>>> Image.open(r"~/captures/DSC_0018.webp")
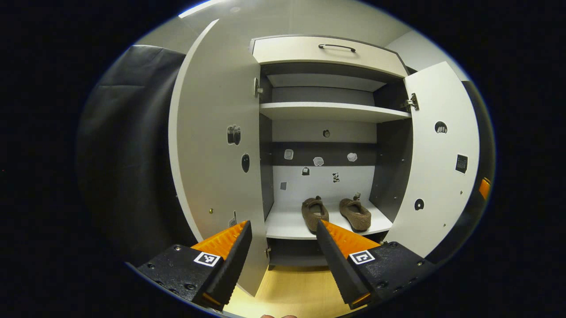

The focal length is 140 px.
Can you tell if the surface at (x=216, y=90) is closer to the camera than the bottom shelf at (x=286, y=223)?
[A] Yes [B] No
A
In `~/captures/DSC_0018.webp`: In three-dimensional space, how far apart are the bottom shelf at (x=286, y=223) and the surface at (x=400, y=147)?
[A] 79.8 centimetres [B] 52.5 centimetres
B
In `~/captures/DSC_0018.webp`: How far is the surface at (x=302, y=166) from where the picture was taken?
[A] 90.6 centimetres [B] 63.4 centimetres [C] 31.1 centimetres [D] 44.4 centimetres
B
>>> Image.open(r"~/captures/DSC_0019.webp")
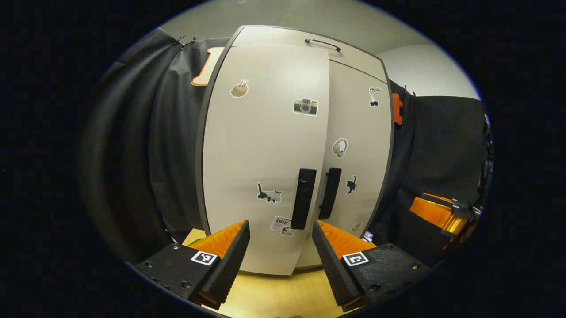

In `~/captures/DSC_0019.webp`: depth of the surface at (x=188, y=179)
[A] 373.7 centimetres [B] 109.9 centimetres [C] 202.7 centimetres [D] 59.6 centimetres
D
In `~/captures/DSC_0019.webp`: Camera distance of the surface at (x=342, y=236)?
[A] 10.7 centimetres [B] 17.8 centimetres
A
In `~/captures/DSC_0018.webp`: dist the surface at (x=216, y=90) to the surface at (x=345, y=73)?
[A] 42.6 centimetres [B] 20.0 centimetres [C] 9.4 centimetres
A
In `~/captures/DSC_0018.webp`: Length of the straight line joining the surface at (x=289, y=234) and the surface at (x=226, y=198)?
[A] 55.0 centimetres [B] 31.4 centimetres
B
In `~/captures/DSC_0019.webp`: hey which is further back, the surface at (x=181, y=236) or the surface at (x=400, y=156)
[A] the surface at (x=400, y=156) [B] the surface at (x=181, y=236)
A
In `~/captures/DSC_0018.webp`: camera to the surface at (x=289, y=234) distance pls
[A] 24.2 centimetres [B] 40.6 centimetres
B
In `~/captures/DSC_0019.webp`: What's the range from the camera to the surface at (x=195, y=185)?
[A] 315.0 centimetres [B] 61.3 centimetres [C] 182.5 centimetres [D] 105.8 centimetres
B
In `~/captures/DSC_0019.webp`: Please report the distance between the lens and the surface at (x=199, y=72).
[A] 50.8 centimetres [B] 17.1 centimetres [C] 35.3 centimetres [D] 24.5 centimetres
A
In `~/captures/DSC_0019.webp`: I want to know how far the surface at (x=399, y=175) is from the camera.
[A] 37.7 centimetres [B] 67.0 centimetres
B
